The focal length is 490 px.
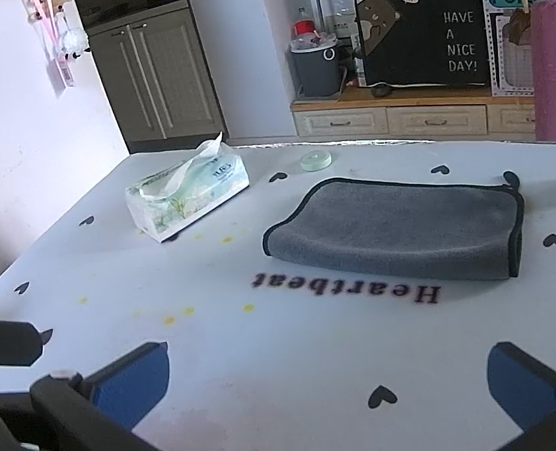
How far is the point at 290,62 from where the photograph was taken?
8.179 feet

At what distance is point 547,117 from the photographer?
68.35 inches

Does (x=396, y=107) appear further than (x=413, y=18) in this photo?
Yes

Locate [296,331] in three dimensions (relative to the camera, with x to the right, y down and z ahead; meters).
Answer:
(0.018, 0.111, 0.506)

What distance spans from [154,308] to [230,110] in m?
2.26

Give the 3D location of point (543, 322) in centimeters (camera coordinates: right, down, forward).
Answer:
(25.4, 9.5, 41.8)

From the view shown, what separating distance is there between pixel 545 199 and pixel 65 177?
1286 mm

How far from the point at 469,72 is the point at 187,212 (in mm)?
1845

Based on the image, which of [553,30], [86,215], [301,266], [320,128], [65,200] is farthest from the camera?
[320,128]

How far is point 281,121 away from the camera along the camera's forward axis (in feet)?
8.61

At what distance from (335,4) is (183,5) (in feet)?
2.79

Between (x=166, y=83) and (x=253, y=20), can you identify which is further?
(x=166, y=83)

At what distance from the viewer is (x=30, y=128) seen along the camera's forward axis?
1.25 m

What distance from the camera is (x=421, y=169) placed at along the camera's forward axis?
0.71 m

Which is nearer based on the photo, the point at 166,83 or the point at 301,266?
the point at 301,266

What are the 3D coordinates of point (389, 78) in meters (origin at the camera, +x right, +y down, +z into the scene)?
(0.543, -0.732, 2.307)

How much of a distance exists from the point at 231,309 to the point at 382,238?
0.647 feet

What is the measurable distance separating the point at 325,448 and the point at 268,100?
2.36 m

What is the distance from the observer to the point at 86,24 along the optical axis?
291.2 centimetres

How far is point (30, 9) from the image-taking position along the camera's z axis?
1.18m

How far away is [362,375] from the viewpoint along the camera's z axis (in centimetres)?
43.7

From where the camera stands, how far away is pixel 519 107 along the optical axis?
200.7cm

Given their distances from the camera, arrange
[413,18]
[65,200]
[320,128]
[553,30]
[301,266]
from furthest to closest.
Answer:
[320,128], [413,18], [553,30], [65,200], [301,266]
